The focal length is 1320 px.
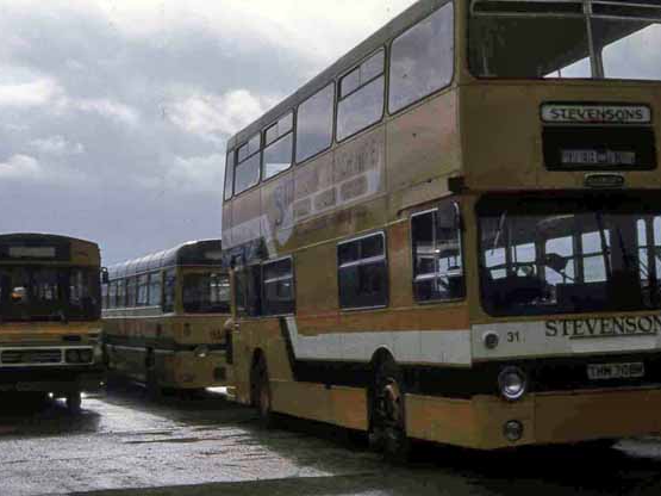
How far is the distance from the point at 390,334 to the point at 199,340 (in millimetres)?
12745

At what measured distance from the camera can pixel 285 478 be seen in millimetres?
12347

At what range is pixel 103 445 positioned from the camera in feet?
54.7

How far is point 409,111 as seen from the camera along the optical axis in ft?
42.5

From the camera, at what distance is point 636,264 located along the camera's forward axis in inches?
456

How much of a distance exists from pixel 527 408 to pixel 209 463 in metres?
4.16

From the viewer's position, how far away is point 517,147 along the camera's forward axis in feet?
38.1

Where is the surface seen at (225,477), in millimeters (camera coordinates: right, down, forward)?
(-993, 2173, 12553)

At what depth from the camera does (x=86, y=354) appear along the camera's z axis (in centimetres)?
2291

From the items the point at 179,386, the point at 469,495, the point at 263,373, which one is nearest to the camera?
the point at 469,495

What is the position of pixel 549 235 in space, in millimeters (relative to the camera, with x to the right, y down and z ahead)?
(1898, -108, 11392)

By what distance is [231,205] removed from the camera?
68.1 ft

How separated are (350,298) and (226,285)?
11841 millimetres

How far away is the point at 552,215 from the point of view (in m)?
11.6

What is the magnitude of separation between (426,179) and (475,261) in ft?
4.27

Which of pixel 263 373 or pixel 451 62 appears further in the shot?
pixel 263 373

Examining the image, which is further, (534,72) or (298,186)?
(298,186)

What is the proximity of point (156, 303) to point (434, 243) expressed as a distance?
1577cm

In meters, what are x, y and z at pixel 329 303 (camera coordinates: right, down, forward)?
(-0.01, 0.65, 15.59)

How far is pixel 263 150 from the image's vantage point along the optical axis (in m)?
18.9

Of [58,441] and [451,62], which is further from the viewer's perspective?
[58,441]

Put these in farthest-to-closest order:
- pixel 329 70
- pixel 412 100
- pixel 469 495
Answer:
pixel 329 70, pixel 412 100, pixel 469 495

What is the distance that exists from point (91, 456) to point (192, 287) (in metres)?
10.9
